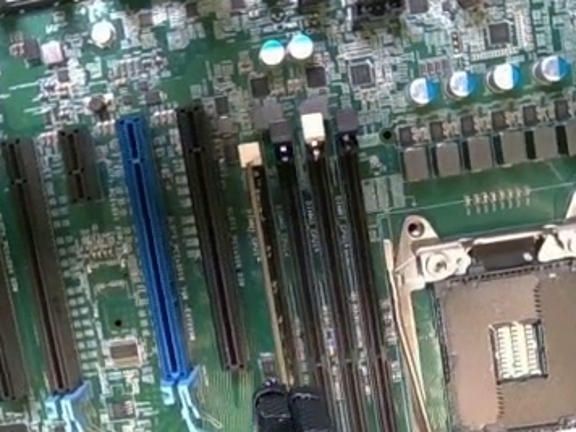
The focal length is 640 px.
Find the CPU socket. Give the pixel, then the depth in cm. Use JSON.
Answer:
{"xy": [518, 347], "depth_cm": 22.2}

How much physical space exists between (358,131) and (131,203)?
7.7 cm

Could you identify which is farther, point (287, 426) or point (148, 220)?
point (148, 220)

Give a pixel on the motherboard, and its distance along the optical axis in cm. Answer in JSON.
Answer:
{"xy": [123, 123], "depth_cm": 20.6}

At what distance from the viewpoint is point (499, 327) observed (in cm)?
22.1

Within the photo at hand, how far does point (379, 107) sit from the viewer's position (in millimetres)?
215

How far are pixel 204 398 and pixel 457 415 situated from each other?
0.287ft

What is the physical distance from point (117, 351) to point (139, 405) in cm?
2.1

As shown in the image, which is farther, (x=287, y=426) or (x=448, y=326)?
(x=448, y=326)

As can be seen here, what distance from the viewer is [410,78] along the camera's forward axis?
21.4cm

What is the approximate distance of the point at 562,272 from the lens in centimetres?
21.9

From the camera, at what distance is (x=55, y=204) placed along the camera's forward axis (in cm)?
21.7

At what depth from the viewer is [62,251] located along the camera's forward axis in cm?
21.9

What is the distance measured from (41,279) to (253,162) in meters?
0.09

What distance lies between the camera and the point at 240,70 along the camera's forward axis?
0.701 ft

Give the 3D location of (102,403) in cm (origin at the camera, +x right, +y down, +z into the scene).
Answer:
(-6.7, 6.8, 22.4)

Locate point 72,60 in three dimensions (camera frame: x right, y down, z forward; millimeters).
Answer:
(-74, -53, 213)

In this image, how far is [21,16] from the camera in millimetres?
211
